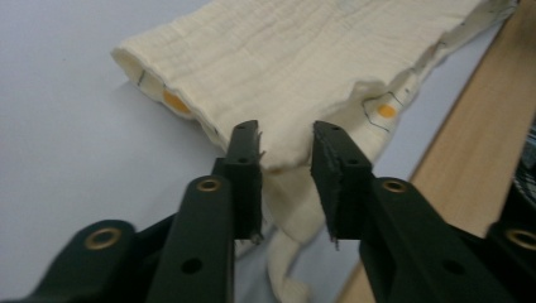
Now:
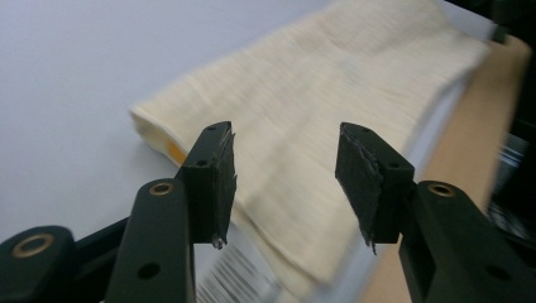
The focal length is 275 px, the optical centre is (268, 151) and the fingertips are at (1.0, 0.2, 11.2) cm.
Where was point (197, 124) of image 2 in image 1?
[195, 72]
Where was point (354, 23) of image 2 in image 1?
out of view
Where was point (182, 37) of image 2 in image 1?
out of view
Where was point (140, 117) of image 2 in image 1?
[133, 60]
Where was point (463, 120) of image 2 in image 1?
[490, 76]
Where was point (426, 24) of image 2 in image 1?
out of view
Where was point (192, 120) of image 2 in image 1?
[189, 68]
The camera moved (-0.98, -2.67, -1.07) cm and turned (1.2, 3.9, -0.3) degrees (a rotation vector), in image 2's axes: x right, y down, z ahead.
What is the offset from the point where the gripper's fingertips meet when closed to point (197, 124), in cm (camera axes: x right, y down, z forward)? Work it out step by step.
Match in image 1: (195, 72)
Lens distortion: small
Corrected for the turn = (195, 72) rotated by (-1.2, -3.9, 0.3) degrees = (175, 76)
Disparity in y = 76 − 124 = -48 px
Pixels from centre = 76 − 151 = -75 px
Depth = (focal length × move down − pixels from centre × move ahead) / disparity = (275 × (-2.67) − (-75) × (-1.07)) / (-48) = (-734.25 − 80.25) / (-48) = -814.5 / (-48) = 17.0 cm
Right of the camera = (x − centre x) × depth / focal length = (197 − 268) × 17.0 / 275 = -4.4 cm
Down from the camera = (y − centre y) × depth / focal length = (124 − 151) × 17.0 / 275 = -1.7 cm
From the fingertips = (right, down, depth) − fingertips = (-4.4, -1.7, 17.0) − (1.0, 0.2, 11.2) = (-5.4, -1.9, 5.8) cm
Between the fingers? no
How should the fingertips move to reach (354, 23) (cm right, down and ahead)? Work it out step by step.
Match in image 1: out of view, so can't triangulate
Depth ≈ 26.3 cm
Right of the camera ≈ 8.3 cm
Down from the camera ≈ -12.4 cm
From the fingertips = (right, down, depth) − fingertips = (8.3, -12.4, 26.3) − (1.0, 0.2, 11.2) = (7.3, -12.6, 15.1) cm
Between the fingers? no
